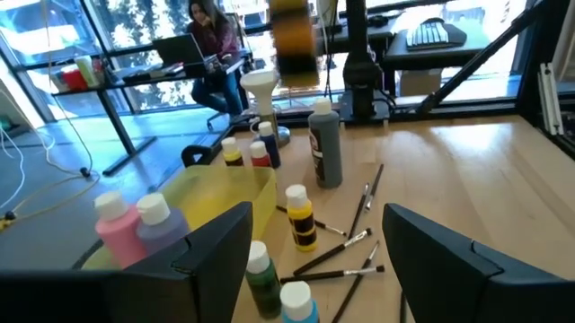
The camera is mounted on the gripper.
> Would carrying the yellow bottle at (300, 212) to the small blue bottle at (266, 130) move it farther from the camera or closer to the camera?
farther
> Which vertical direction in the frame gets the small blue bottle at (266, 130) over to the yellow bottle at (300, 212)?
down
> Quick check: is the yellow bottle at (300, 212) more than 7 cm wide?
no
